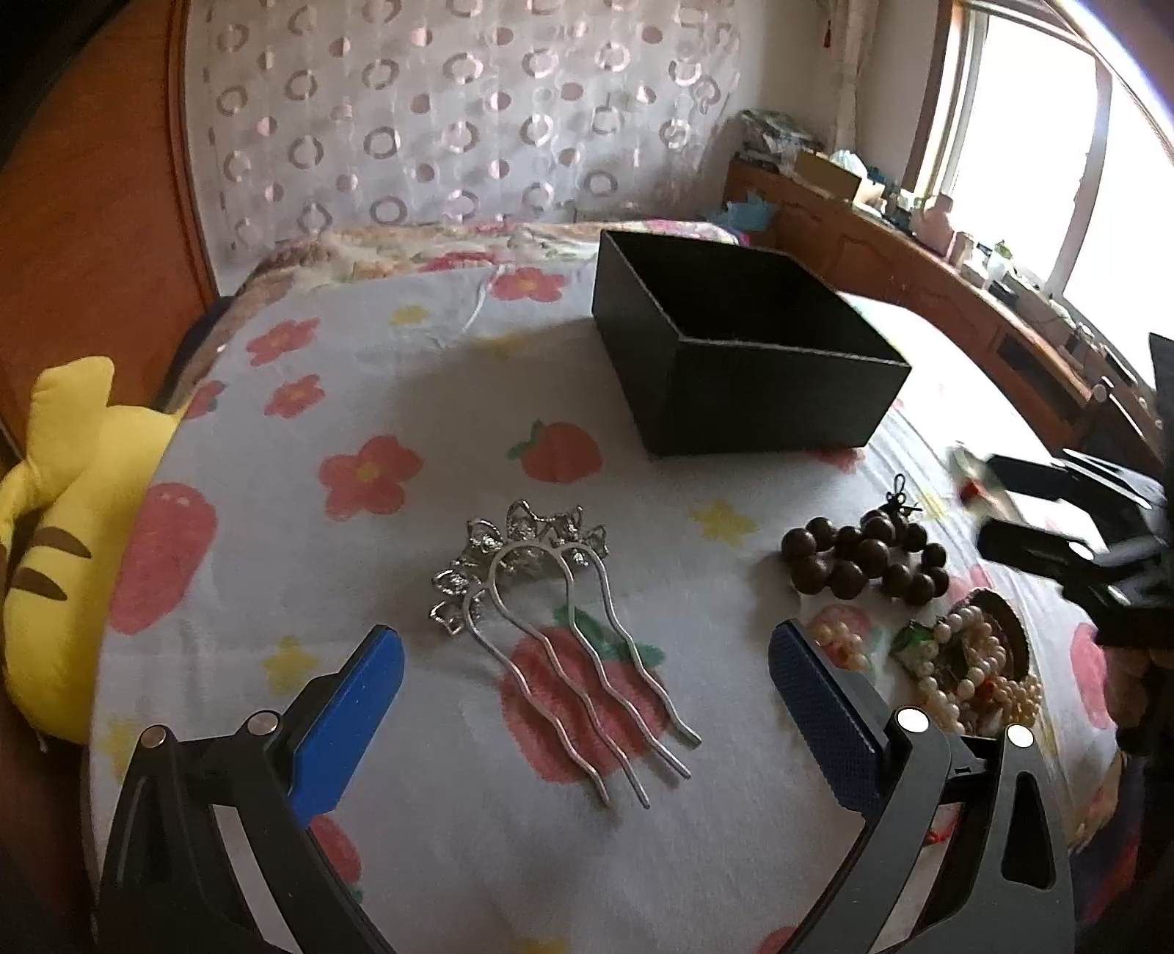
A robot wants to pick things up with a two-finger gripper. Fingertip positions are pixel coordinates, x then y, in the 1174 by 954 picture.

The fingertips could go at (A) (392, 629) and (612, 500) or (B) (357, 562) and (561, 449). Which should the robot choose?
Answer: A

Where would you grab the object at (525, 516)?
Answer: [[476, 503], [567, 644]]

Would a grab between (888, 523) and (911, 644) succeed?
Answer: No

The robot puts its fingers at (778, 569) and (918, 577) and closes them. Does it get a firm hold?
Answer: No

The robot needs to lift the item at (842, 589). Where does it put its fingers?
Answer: [[829, 627], [830, 510]]

